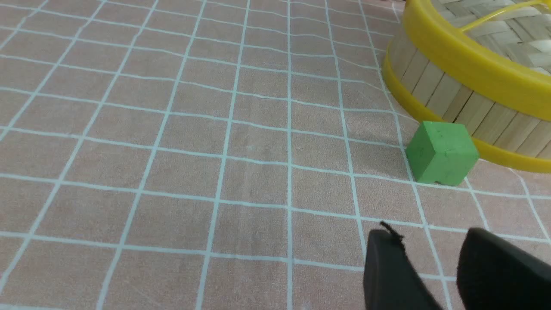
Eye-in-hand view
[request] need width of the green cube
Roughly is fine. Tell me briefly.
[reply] Around 2 in across.
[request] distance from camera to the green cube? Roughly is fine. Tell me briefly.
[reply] The camera is 11 in from the green cube.
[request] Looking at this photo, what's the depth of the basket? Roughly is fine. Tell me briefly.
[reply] The basket sits about 13 in away.
